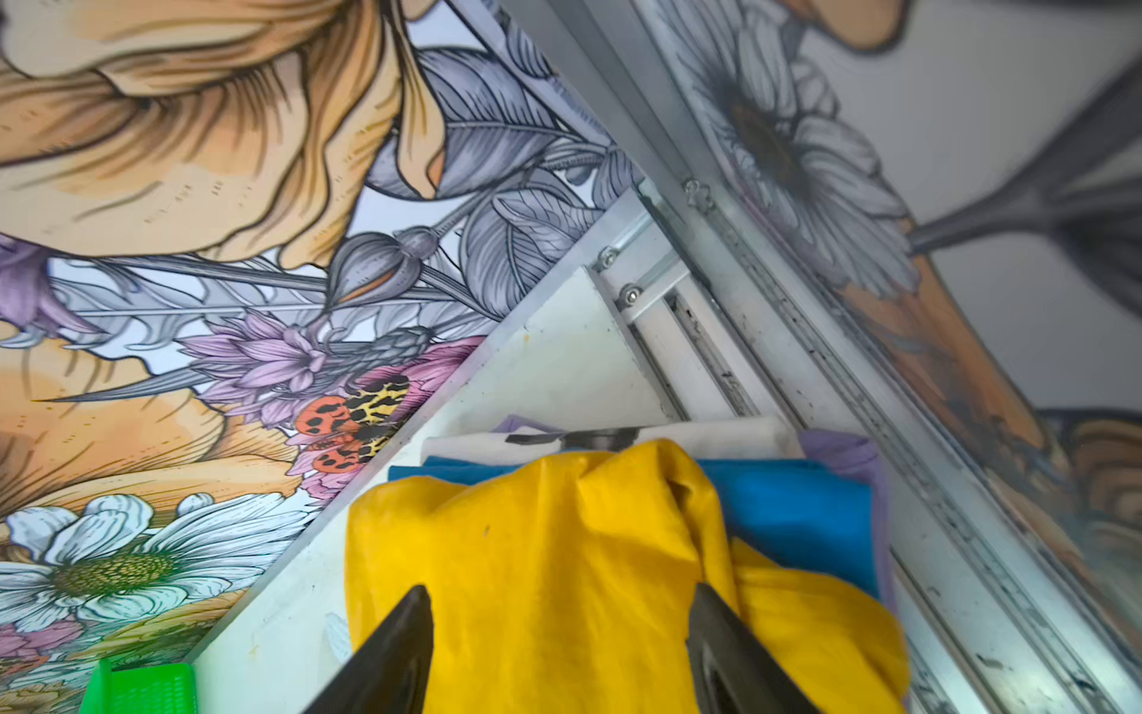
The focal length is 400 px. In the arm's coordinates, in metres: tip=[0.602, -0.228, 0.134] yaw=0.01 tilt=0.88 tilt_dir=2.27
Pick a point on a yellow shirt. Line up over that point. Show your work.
Yellow shirt: pixel (561, 559)
Spot straight below the gripper: (649, 559)
Offset right in the image ≈ -0.030 m
Offset up in the image ≈ -0.002 m
Image right, in the arm's axes = (cos(yaw), sin(yaw)) = (cos(0.01), sin(0.01)) = (1.000, 0.010)
Image up, in the arm's axes = (-sin(yaw), cos(yaw)) = (-0.010, 1.000)
Move = offset right × image right + offset up × image up = -0.030 × (1.000, 0.010) + (-0.002) × (-0.010, 1.000) = (-0.030, -0.002) m
Target = tip + move = (0.602, -0.228) + (-0.030, -0.002) = (0.572, -0.230) m
Length of the move = √((-0.030)² + (-0.002)²) = 0.030 m
Lined up before moving (within 0.02 m)? 0.030 ≥ 0.02, so no
